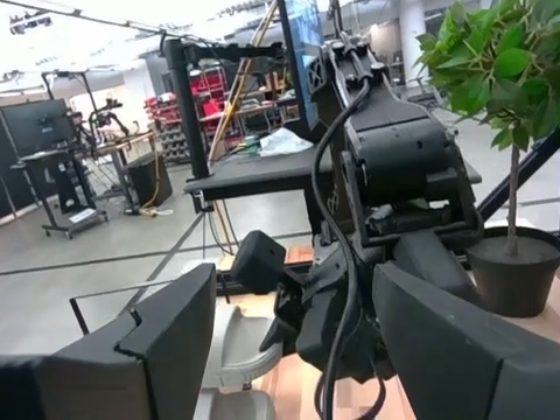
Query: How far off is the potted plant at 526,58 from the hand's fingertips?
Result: approx 422 millimetres
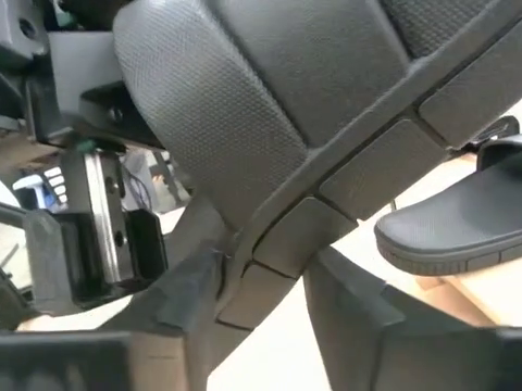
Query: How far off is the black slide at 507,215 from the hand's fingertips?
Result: approx 275 millimetres
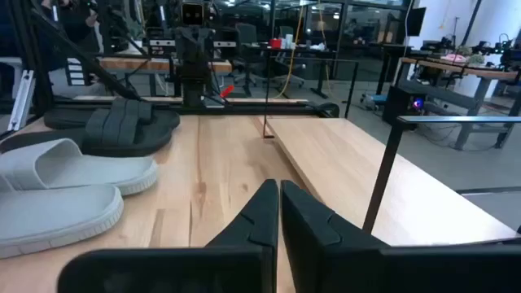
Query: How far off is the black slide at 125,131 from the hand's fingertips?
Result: approx 444 millimetres
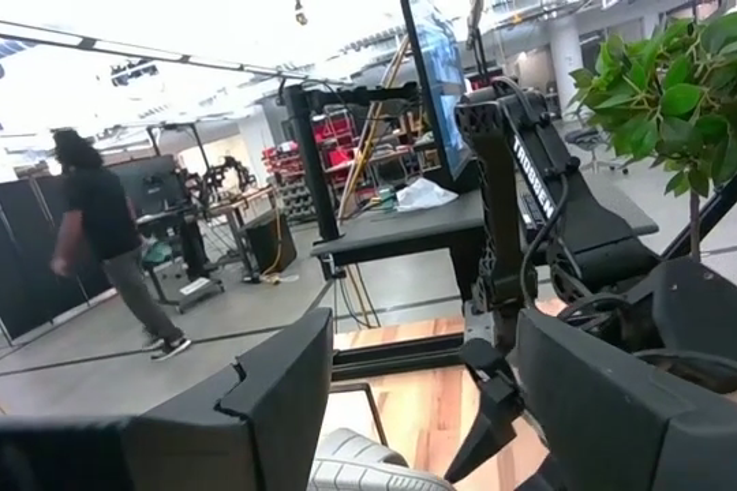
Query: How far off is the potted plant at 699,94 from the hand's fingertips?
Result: approx 433 millimetres
